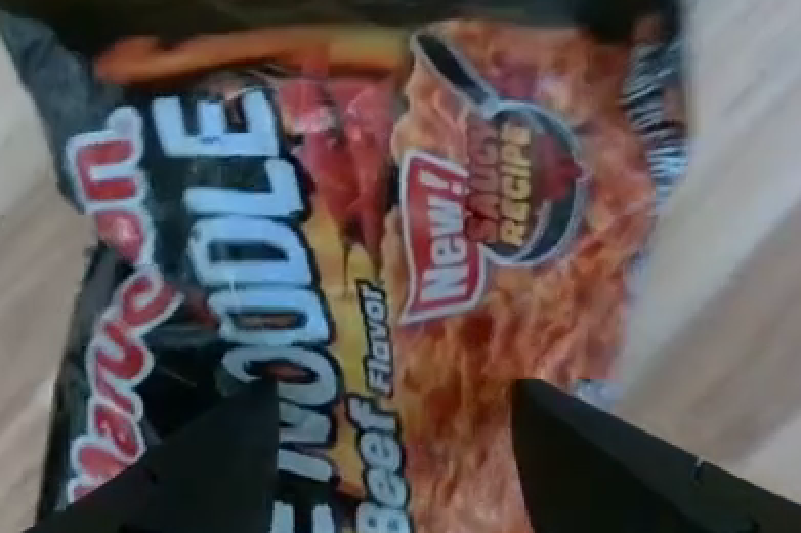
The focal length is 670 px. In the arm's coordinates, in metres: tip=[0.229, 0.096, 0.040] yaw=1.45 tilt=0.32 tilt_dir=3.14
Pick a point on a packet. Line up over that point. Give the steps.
Packet: at (371, 167)
Spot straight below the gripper: (395, 412)
Gap right in the image ≈ -0.005 m
Gap up in the image ≈ 0.038 m
Image right, in the arm's axes = (cos(yaw), sin(yaw)) = (cos(1.45), sin(1.45)) = (0.121, 0.993)
Image up, in the arm's axes = (-sin(yaw), cos(yaw)) = (-0.993, 0.121)
Move = gap right · image right + gap up · image up = -0.005 · (0.121, 0.993) + 0.038 · (-0.993, 0.121) = (-0.038, 0.000) m
Goal = tip + move = (0.229, 0.096) + (-0.038, 0.000) = (0.191, 0.096) m
Distance to move = √((-0.038)² + 0.000²) = 0.038 m
Lined up to begin with (within 0.02 m)? 0.038 ≥ 0.02, so no
